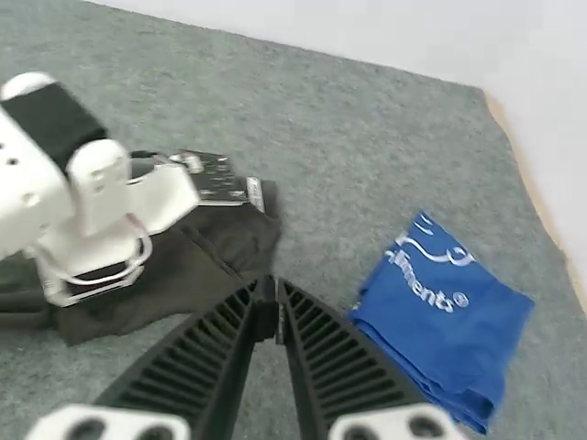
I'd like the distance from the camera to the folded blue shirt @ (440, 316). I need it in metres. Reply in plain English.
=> Approximately 0.388 m.
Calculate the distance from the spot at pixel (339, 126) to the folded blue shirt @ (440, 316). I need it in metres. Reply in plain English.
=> Roughly 0.248 m in a straight line.
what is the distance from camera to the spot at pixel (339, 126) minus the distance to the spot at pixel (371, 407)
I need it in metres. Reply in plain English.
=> 0.420 m more distance.
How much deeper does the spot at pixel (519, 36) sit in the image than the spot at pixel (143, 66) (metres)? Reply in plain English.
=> About 0.117 m further away.
